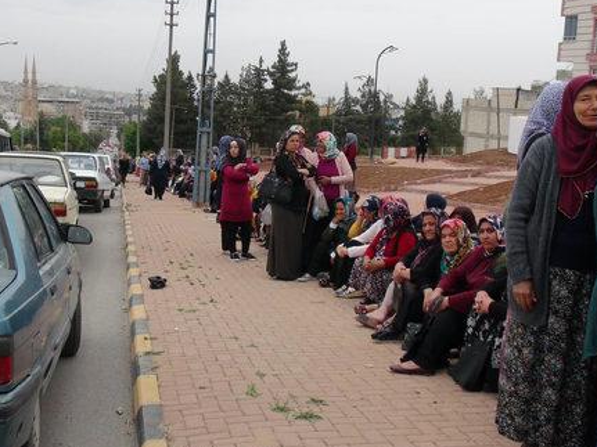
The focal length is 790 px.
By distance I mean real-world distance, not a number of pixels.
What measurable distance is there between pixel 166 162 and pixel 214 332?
21385 millimetres

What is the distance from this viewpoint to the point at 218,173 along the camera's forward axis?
64.4ft

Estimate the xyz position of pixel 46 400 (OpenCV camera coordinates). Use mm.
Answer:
(-1791, 1260, 5559)

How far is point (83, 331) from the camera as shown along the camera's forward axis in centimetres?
781

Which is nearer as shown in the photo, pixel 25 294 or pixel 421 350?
pixel 25 294

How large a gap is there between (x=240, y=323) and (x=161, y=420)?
292 cm

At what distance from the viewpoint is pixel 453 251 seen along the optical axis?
6502 mm

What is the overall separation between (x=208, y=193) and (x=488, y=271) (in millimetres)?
17062

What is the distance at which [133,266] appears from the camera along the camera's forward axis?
11361mm

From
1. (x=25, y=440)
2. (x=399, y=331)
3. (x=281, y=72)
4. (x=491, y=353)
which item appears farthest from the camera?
(x=281, y=72)

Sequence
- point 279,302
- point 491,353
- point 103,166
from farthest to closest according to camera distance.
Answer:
point 103,166, point 279,302, point 491,353

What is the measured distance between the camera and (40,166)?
43.4ft

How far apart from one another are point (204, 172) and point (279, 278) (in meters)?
12.3

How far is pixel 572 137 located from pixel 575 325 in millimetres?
929

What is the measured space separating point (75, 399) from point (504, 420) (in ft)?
10.1

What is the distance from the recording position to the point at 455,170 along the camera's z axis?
34448mm

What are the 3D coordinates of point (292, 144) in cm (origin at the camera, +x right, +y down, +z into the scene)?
(-7, -101, 1013)

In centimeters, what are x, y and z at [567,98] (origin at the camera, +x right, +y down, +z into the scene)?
(131, -61, 395)

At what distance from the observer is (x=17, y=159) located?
12.8m

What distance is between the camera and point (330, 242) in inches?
402

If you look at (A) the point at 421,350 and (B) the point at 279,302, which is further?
(B) the point at 279,302

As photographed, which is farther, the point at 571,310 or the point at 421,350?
the point at 421,350

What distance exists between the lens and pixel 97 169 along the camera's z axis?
74.9 ft
